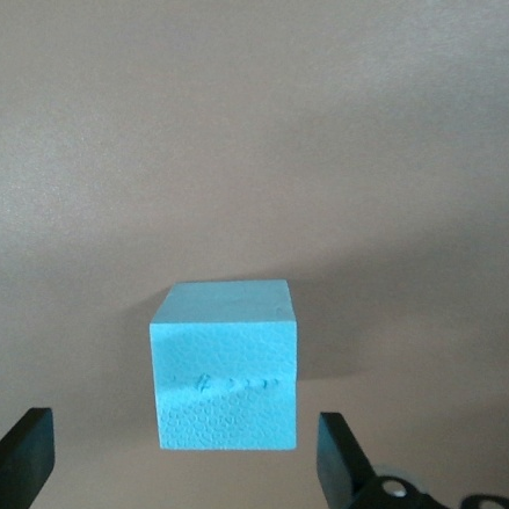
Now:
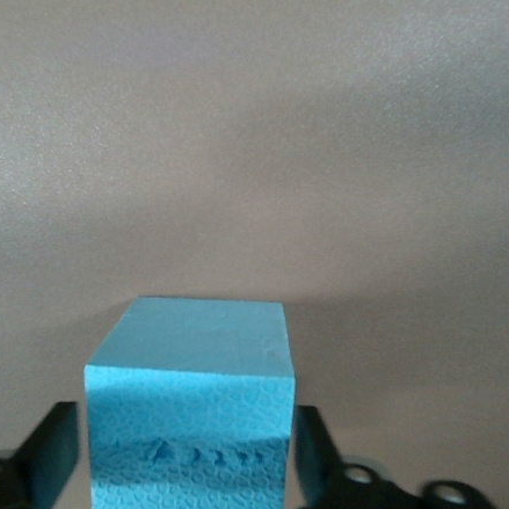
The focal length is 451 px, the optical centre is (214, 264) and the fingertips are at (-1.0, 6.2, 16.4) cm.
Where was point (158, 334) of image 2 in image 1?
[196, 304]
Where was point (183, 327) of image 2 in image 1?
[214, 299]
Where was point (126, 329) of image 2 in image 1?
[173, 303]
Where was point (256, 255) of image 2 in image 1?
[265, 244]
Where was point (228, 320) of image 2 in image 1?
[247, 292]
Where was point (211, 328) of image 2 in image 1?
[235, 298]
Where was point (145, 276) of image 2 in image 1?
[180, 267]
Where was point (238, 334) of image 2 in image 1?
[255, 300]
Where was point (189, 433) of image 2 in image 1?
[225, 367]
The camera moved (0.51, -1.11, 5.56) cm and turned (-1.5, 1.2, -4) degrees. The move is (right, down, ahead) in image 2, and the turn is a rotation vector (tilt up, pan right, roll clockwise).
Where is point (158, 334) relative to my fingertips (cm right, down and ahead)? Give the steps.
Same point in image 1: (196, 304)
Lens distortion: small
With the camera's turn undone = (196, 304) rotated by (1.5, -1.2, 4) degrees = (184, 290)
Shift in y = 290 - 334 = -44 px
Pixels from centre = 290 - 264 = 26 px
Depth = (focal length * move down - pixels from centre * move ahead) / shift = (451 * (-1.11) - 26 * 5.56) / (-44) = (-500.61 - 144.56) / (-44) = -645.17 / (-44) = 14.7 cm
Right of the camera = (x - centre x) * depth / focal length = (158 - 214) * 14.7 / 451 = -1.8 cm
Down from the camera = (y - centre y) * depth / focal length = (334 - 264) * 14.7 / 451 = 2.3 cm
Offset = (right, down, depth) - fingertips = (-1.8, 2.3, 14.7) - (-1.0, 6.2, 16.4) = (-0.8, -3.9, -1.7) cm
Is that point where the fingertips would close? no
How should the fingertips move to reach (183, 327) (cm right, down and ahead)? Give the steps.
Same point in image 1: (214, 299)
Lens distortion: small
With the camera's turn undone = (214, 299) rotated by (1.5, -1.2, 4) degrees = (203, 287)
Shift in y = 287 - 327 = -40 px
Pixels from centre = 287 - 264 = 23 px
Depth = (focal length * move down - pixels from centre * move ahead) / shift = (451 * (-1.11) - 23 * 5.56) / (-40) = (-500.61 - 127.88) / (-40) = -628.49 / (-40) = 15.7 cm
Right of the camera = (x - centre x) * depth / focal length = (183 - 214) * 15.7 / 451 = -1.1 cm
Down from the camera = (y - centre y) * depth / focal length = (327 - 264) * 15.7 / 451 = 2.2 cm
Offset = (right, down, depth) - fingertips = (-1.1, 2.2, 15.7) - (-1.0, 6.2, 16.4) = (-0.1, -4.0, -0.7) cm
Is that point where the fingertips would close? no
